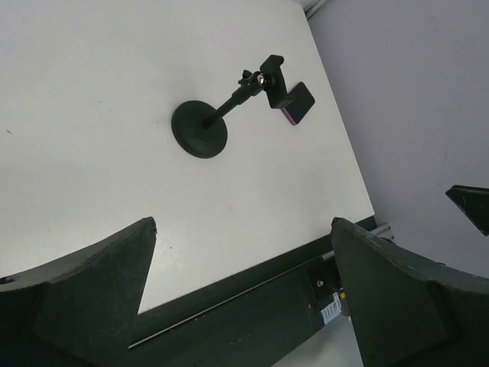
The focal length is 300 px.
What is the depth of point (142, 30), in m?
0.535
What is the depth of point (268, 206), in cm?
61.1
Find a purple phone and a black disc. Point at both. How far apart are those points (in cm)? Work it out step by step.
Purple phone: pixel (304, 101), depth ≈ 78.6 cm
Black disc: pixel (204, 143), depth ≈ 53.7 cm
Offset in the image plane ≈ 27.2 cm
Depth offset = 78.6 - 53.7 = 24.9 cm
Total distance = √(offset in the image plane² + depth offset²) = √(27.2² + 24.9²) = 36.9 cm
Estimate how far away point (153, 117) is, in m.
0.502
